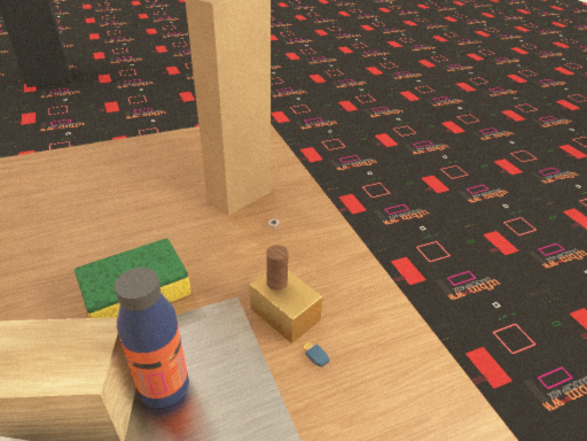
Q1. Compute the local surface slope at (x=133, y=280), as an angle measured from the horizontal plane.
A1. 0°

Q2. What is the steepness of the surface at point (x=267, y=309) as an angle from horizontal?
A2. 90°

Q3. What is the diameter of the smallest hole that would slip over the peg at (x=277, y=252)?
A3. 21 millimetres

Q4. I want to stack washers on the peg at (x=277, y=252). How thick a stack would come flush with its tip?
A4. 41 millimetres

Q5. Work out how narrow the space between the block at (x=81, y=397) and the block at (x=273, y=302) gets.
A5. 123 millimetres

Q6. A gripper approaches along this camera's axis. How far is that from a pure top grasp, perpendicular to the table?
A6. 51°

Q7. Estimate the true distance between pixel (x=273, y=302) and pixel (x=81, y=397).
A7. 181 millimetres

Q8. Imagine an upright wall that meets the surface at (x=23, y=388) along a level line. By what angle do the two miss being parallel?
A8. 90°

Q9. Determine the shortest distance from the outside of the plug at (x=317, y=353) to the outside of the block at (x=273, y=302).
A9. 11 millimetres

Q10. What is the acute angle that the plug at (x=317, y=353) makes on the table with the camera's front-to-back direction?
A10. 42°

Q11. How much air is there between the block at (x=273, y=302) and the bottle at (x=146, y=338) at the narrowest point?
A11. 91 millimetres

